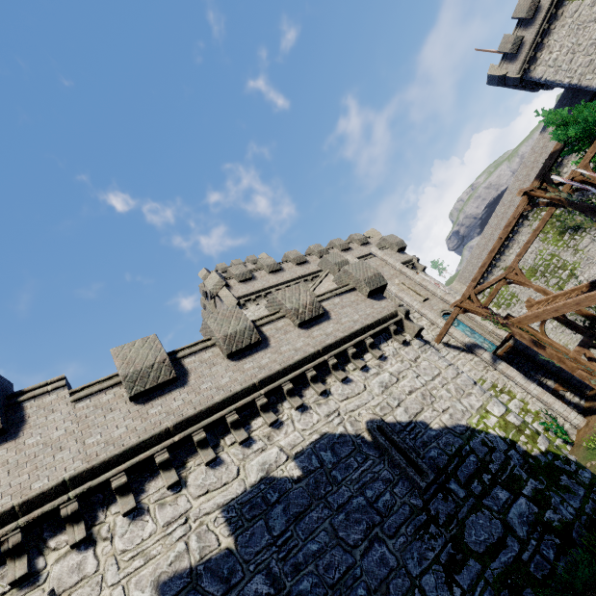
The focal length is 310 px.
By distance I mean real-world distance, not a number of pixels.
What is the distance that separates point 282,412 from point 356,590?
4452 millimetres

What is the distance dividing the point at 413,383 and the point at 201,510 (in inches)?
310

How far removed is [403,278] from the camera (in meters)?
24.2

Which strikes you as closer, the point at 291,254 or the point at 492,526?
the point at 492,526

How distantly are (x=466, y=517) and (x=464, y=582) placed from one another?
1.42m

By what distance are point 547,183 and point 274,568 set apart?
1622 cm

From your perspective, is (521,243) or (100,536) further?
(521,243)

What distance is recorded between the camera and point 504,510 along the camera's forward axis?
8.31 meters

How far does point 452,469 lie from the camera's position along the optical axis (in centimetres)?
899

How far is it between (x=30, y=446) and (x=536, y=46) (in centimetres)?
4620

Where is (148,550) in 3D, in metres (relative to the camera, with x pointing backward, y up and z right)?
(-6.68, -5.52, -3.27)

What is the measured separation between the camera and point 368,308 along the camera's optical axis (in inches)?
532

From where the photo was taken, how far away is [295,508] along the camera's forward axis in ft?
25.2

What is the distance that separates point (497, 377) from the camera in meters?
17.5

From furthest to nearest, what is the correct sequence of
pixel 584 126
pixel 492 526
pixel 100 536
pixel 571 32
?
pixel 571 32, pixel 584 126, pixel 492 526, pixel 100 536

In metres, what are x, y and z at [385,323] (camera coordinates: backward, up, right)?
(-12.96, -1.09, 3.69)

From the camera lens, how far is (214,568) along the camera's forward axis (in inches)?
260

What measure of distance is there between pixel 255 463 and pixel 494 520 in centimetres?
650

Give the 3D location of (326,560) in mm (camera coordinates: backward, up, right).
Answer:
(-6963, -5995, 659)

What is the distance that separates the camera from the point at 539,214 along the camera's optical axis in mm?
35870

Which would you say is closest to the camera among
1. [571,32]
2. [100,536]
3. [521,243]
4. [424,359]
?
[100,536]

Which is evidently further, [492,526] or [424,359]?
[424,359]

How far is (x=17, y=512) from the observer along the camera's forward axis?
6.50m
